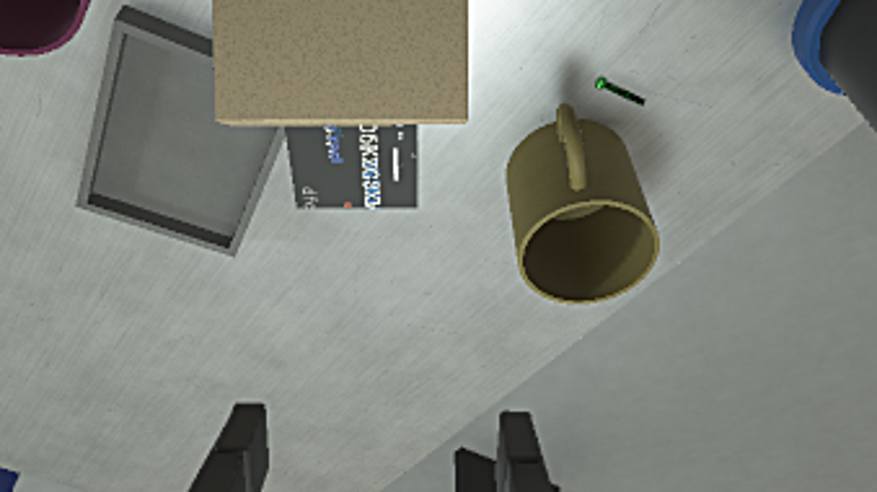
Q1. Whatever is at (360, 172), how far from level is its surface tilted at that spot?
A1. 0 deg

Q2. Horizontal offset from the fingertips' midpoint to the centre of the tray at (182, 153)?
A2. 0.195 m

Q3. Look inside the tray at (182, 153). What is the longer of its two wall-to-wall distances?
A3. 0.139 m

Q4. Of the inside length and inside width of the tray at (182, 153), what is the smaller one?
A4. 0.100 m

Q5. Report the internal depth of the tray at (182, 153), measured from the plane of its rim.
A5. 0.013 m

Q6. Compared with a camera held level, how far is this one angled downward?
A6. 48 deg

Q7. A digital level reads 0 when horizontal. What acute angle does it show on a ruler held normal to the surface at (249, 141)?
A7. 90 deg

